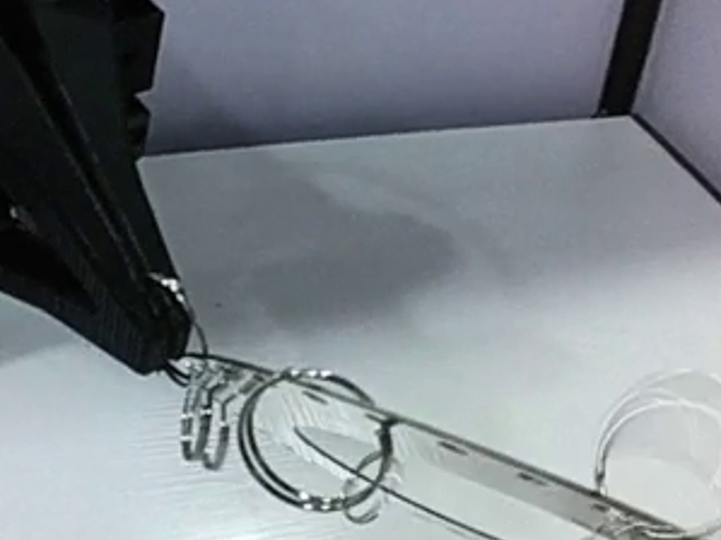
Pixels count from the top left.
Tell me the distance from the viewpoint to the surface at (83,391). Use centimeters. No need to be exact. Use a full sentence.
The surface at (83,391) sits 51 cm from the camera.
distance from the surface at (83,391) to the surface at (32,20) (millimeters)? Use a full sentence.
Between the surface at (83,391) and the surface at (32,20), the distance is 395 mm.
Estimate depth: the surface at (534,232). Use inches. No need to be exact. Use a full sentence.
The distance from the camera to the surface at (534,232) is 28 in.
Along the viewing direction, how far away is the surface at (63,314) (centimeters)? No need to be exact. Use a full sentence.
The surface at (63,314) lies at roughly 17 cm from the camera.
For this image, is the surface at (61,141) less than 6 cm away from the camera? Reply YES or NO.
NO.
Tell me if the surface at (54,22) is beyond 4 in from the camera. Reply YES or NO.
YES.
